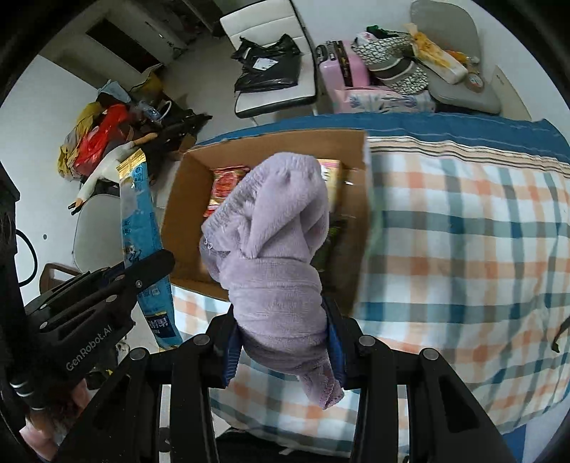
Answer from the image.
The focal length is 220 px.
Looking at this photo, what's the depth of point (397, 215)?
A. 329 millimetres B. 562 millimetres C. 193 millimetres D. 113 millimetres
A

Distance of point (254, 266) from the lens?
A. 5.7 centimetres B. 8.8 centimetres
B

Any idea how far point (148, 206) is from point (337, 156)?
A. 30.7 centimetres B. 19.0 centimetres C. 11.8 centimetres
A

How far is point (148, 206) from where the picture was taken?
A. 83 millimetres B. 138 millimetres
B

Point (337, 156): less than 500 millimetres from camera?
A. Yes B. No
A

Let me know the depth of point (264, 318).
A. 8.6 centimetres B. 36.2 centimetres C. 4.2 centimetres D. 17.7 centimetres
A

